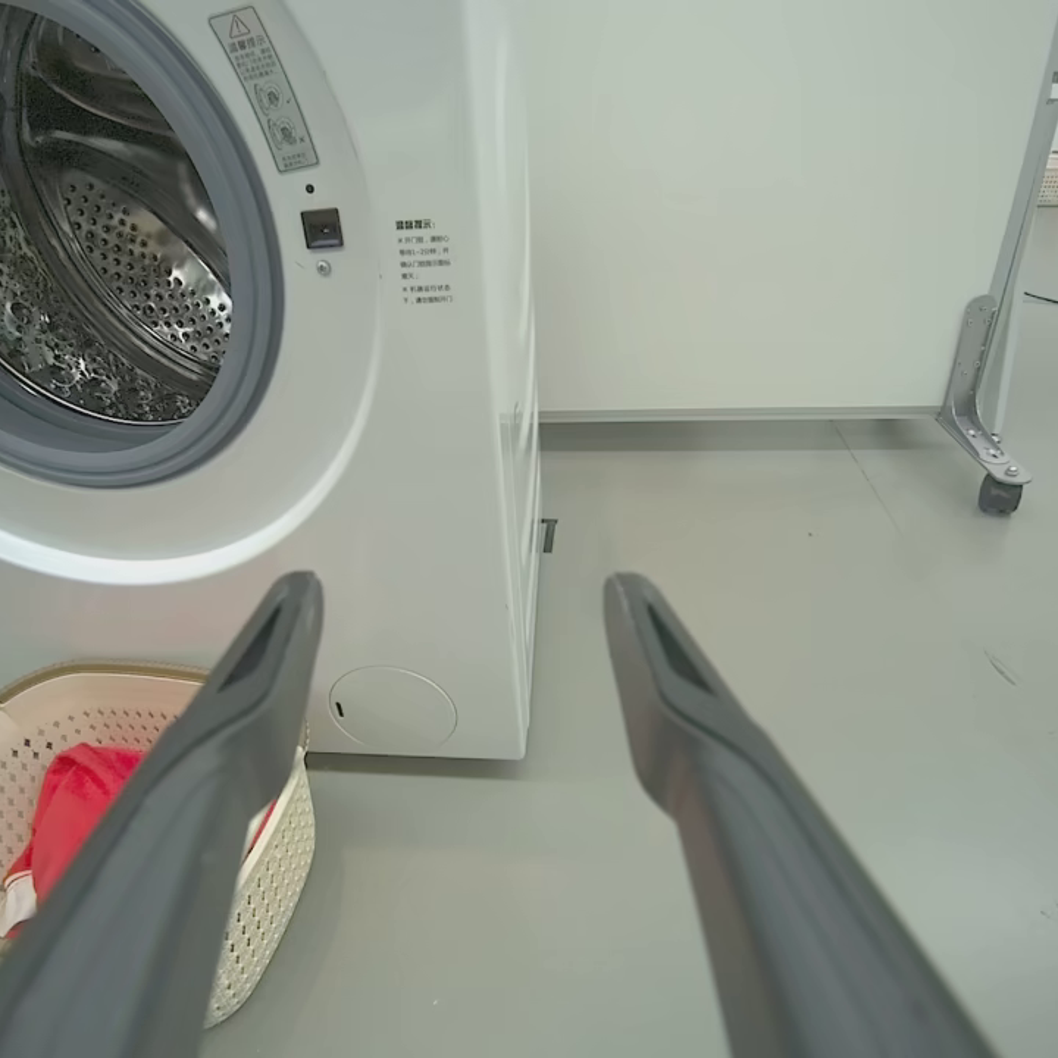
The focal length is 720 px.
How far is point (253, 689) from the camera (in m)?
0.09
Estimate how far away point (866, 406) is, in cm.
98.0
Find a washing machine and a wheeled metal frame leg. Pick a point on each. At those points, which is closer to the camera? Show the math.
Washing machine: pixel (27, 288), depth ≈ 74.8 cm
Wheeled metal frame leg: pixel (999, 494), depth ≈ 85.8 cm
Depths: 74.8 < 85.8
Closer: washing machine
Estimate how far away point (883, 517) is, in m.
0.91
